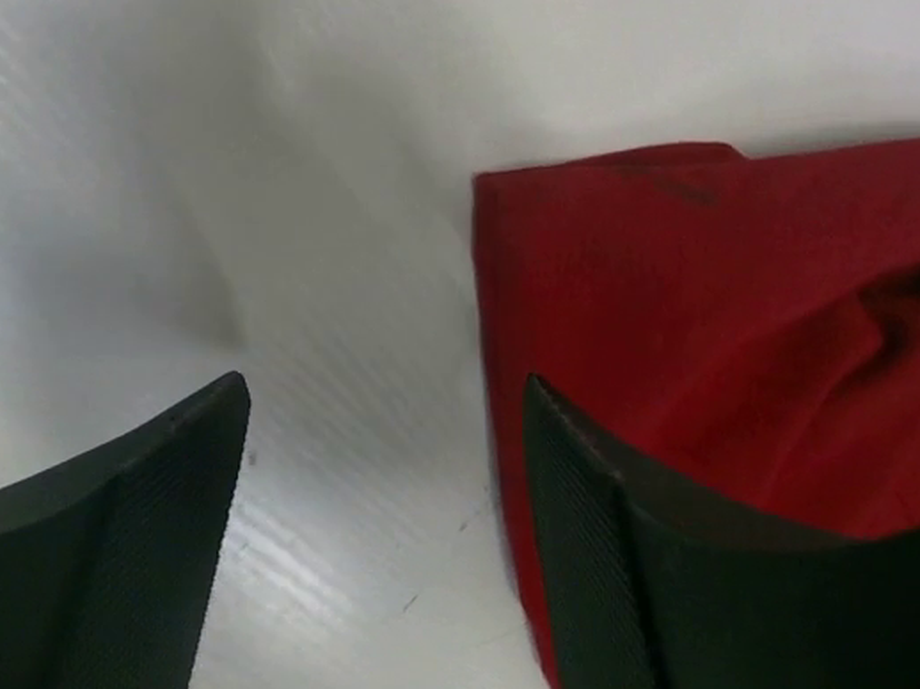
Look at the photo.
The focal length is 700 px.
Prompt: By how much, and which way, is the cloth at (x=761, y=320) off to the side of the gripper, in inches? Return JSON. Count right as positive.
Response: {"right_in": 3.8}

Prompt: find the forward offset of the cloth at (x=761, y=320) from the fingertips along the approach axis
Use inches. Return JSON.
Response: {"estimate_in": 1.2}

